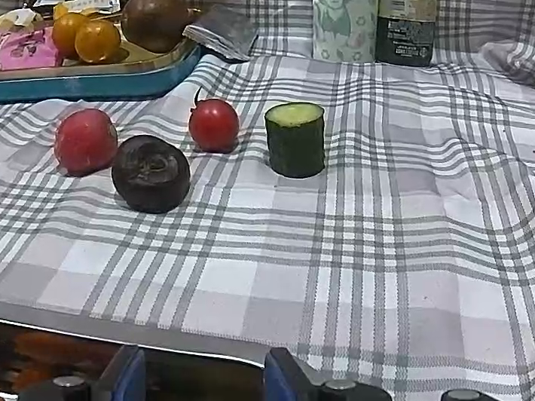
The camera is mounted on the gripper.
After a vertical flip (top swapped with bottom), which half of the image would the pink-red fruit at pixel <86, 140> be in, left or right?
Answer: left
Someone says the dark wrinkled fruit at pixel <151, 172> is nearer to the camera than the brown fruit at pixel <155, 22>. Are they right?
Answer: yes
If the pink-red fruit at pixel <86, 140> is nudged a bit to the left in the camera view, does the horizontal gap between it and the cherry tomato at pixel <214, 125> shrink?
Answer: no
